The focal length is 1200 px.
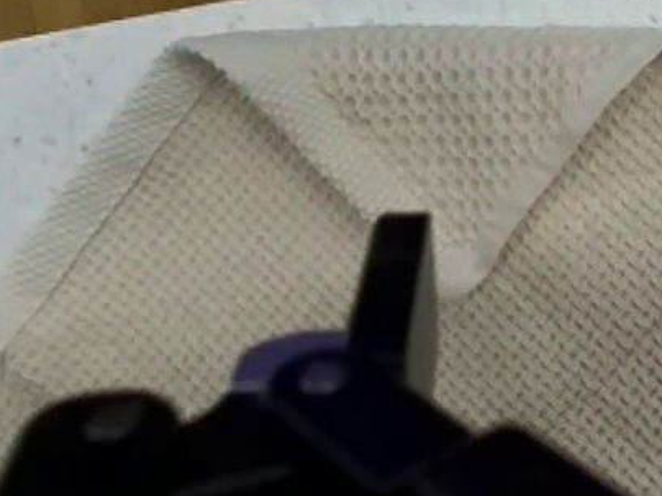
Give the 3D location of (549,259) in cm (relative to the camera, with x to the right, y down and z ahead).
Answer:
(6.3, 0.4, 34.3)

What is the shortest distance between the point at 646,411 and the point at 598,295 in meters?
0.037

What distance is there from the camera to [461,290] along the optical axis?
349 mm

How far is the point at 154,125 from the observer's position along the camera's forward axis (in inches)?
14.35

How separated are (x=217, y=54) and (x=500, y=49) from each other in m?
0.079

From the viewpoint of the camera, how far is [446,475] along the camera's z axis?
0.096m

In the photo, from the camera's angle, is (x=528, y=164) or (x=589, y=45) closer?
(x=589, y=45)

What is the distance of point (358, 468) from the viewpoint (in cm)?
10.2

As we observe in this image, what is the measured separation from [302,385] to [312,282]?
0.247 meters

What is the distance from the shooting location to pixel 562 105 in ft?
1.049

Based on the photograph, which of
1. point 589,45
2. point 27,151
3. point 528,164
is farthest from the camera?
point 27,151

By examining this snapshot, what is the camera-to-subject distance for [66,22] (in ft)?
4.276

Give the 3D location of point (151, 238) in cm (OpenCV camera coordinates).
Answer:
(-5.2, -0.4, 37.3)

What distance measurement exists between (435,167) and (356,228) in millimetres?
31

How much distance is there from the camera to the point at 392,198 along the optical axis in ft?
1.140

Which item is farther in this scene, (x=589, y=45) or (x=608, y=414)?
(x=608, y=414)

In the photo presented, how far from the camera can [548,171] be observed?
33.4cm

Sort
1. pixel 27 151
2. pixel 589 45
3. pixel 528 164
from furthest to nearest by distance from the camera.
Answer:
pixel 27 151 → pixel 528 164 → pixel 589 45

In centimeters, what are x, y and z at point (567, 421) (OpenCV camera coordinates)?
(7.0, 5.1, 35.2)

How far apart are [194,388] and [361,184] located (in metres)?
0.083

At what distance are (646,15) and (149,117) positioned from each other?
14.8 centimetres

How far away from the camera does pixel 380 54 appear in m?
0.338

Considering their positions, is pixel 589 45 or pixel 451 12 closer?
pixel 589 45
